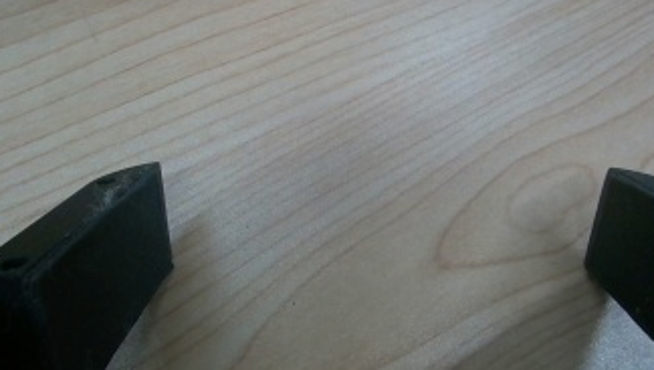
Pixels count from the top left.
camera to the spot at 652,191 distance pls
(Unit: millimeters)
I'd estimate 71 mm.

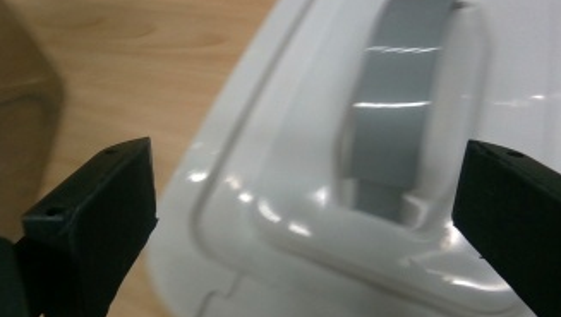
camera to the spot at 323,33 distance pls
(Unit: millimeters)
I'd estimate 203 mm.

